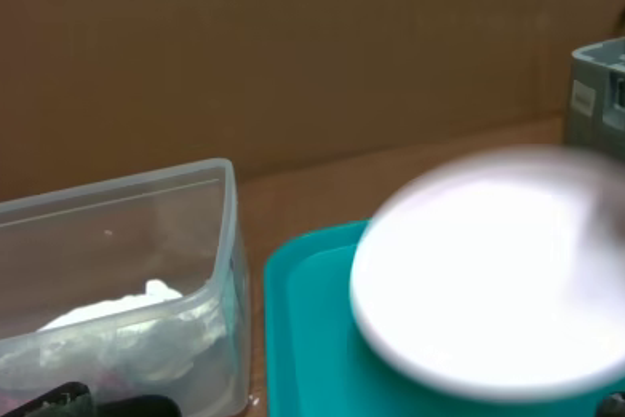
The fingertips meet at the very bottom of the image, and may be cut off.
Question: Project the fingertip-to-bowl @ 523,297 vector onto the approach axis: how long is it?
Answer: ~7.7 inches

Question: how much left or right till im lined up with the bowl @ 523,297
Answer: Right 4.2 inches

